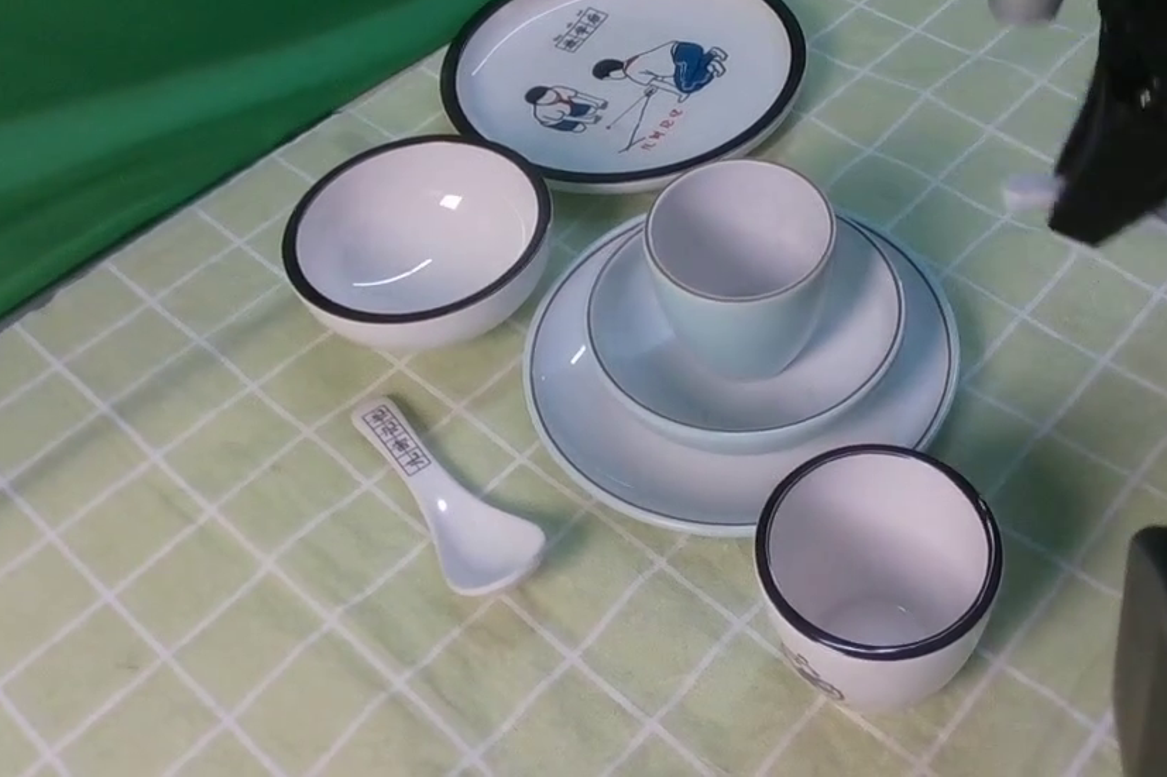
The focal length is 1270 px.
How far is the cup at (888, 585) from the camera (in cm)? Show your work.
Real size: about 8.3 cm
Opposite edges: (842, 447), (926, 697)
Apparent size = sqrt((926 - 842)^2 + (697 - 447)^2) = 264 px
Distance = focal length * real size / apparent size = 1270 * 8.3 / 264 = 39.9 cm
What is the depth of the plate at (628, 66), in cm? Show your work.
Real size: about 18.9 cm
Opposite edges: (440, 74), (803, 74)
Apparent size = 803 - 440 = 363 px
Distance = focal length * real size / apparent size = 1270 * 18.9 / 363 = 66.1 cm
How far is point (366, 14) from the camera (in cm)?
68.4
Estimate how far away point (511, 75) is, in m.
0.68
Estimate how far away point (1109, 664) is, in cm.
45.2
